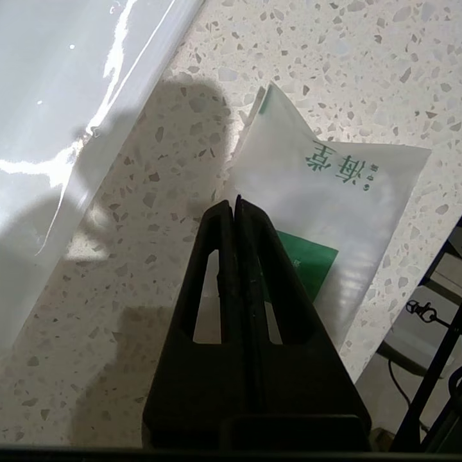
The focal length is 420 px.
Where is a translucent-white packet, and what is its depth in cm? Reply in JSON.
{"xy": [331, 188], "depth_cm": 13.5}
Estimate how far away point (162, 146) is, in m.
0.145
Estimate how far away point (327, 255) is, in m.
0.147
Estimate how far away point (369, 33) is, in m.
0.148
